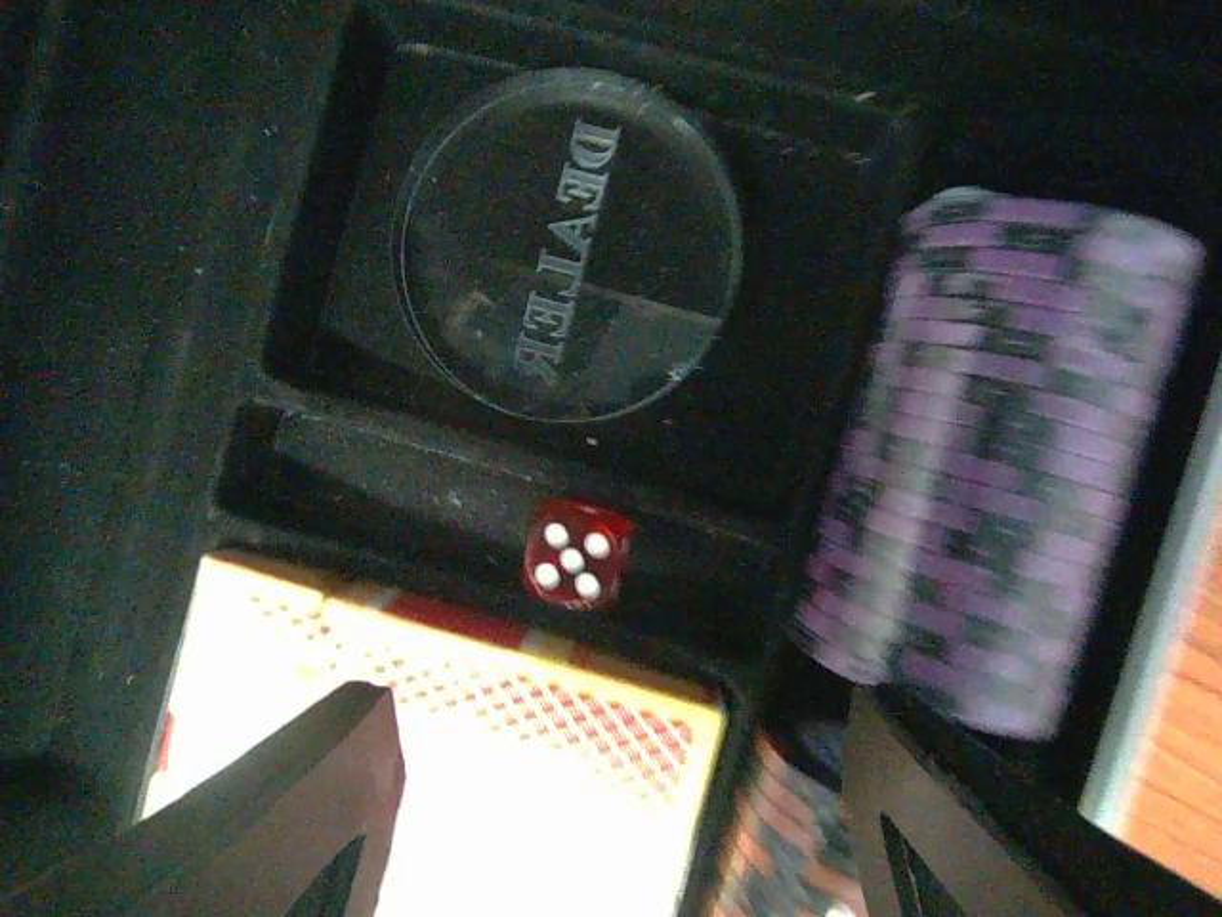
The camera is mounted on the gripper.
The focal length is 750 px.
(1) With the gripper opened to 3 centimetres, will the red die fit between the fingers? Return a boolean.
Solution: true
